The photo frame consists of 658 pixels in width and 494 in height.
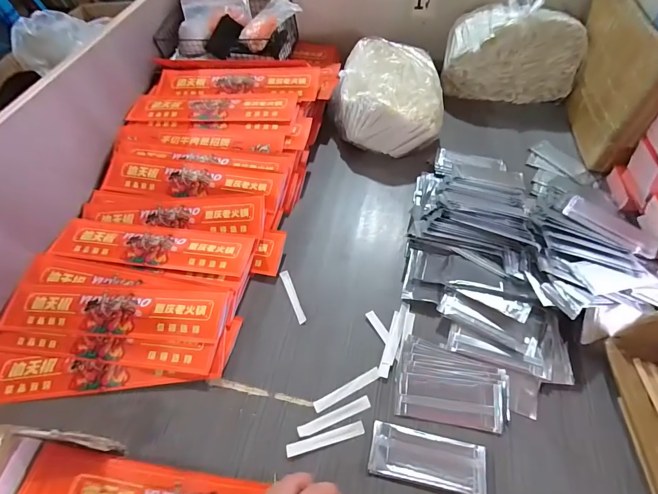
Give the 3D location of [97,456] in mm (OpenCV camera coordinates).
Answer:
(-270, 244, 430)

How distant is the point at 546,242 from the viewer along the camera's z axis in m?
0.463

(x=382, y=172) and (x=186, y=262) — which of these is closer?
(x=186, y=262)

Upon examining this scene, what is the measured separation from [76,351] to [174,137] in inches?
15.02

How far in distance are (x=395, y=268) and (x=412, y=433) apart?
0.726 feet

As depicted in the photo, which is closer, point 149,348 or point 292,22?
point 149,348

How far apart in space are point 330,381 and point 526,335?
0.258 m

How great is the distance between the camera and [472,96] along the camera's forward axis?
743mm

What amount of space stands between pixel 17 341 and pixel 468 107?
0.930 meters

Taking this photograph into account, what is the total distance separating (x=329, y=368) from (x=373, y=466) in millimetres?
121

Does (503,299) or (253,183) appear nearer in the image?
(503,299)

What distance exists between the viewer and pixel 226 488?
1.307ft

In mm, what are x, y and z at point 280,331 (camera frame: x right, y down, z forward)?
(-67, 118, 502)

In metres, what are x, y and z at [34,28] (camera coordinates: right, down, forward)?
(-0.617, -0.459, 0.735)

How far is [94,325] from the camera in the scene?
0.507 metres

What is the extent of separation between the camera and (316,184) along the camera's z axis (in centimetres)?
64.2

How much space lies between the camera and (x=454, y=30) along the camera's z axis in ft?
2.274

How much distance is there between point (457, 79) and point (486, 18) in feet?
0.379

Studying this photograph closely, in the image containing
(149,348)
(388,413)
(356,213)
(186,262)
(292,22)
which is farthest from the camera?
(292,22)

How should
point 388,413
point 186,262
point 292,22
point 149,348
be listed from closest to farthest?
point 388,413
point 149,348
point 186,262
point 292,22

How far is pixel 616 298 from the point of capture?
1.367 ft

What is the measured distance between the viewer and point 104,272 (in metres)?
0.548

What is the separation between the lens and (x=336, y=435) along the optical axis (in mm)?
425
